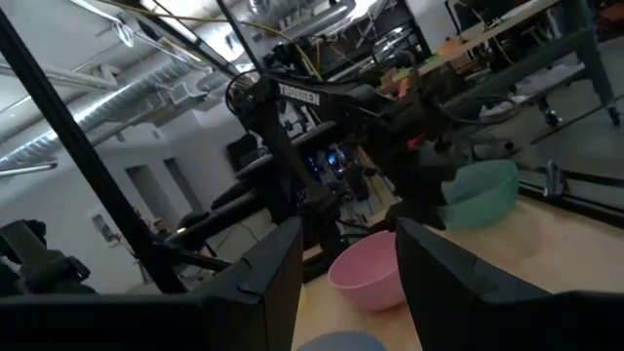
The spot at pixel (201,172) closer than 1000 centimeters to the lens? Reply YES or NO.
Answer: YES
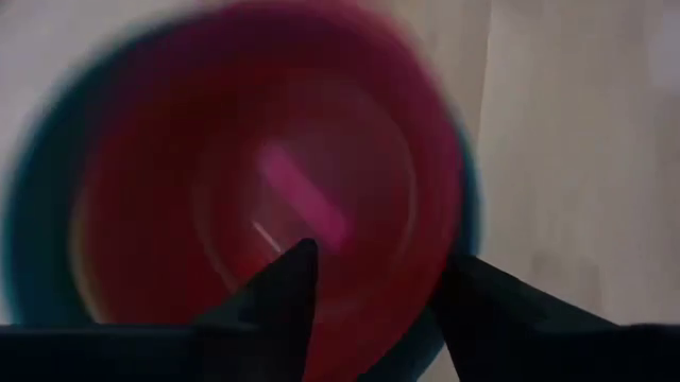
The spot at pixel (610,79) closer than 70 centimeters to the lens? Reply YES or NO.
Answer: YES
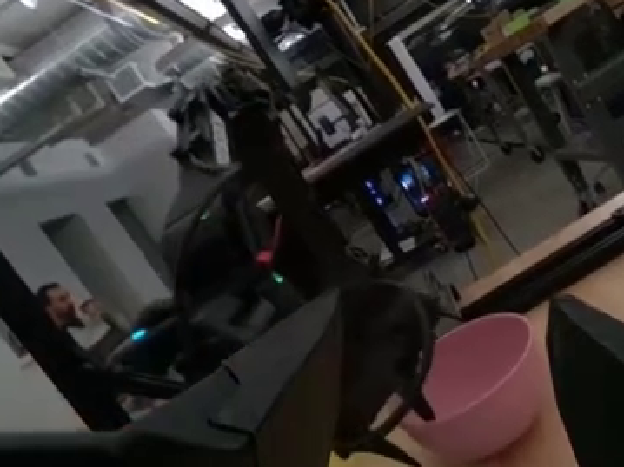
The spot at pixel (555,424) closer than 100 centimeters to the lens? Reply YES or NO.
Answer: YES
